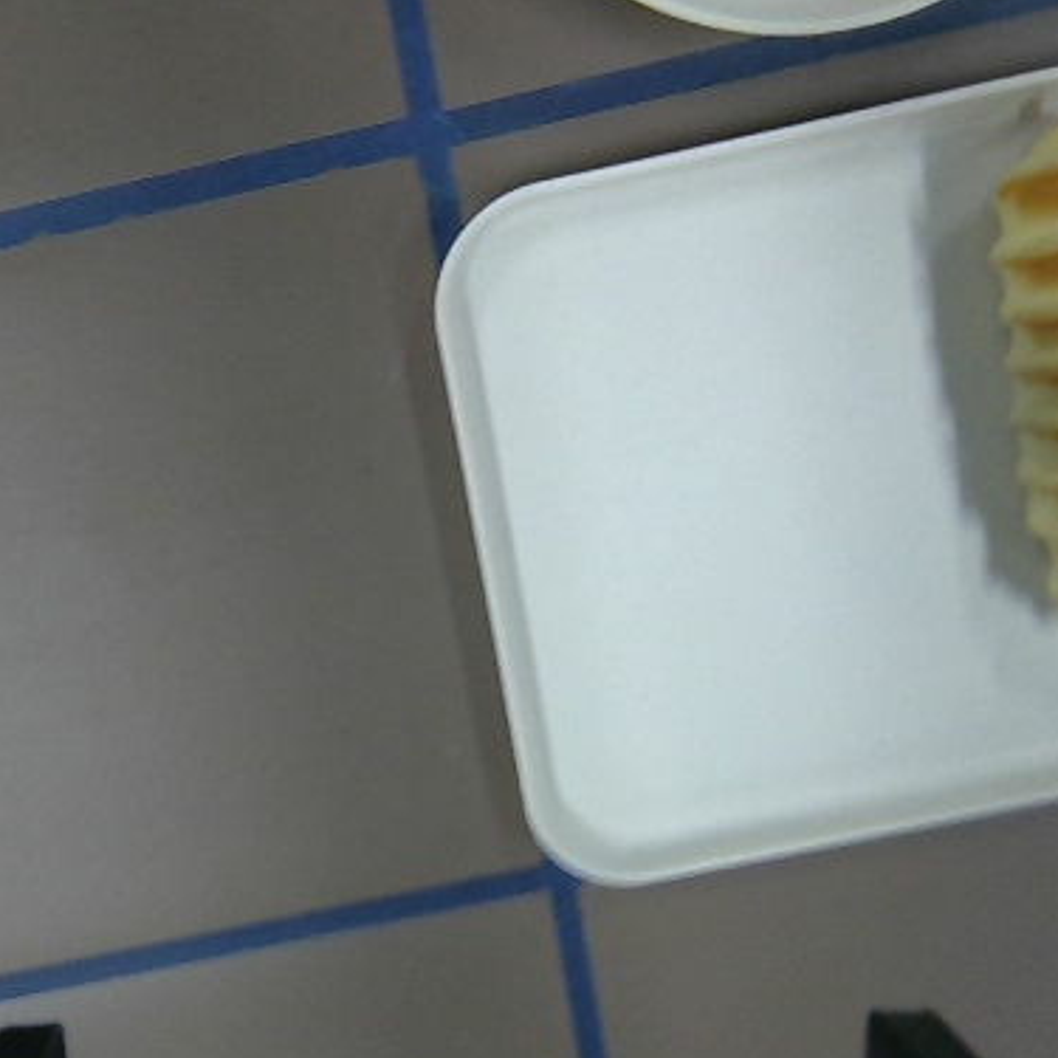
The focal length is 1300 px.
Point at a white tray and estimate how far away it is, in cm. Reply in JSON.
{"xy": [780, 633], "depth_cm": 41.6}
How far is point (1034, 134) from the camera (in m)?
0.376
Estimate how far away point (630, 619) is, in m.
0.413
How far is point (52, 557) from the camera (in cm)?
40.6
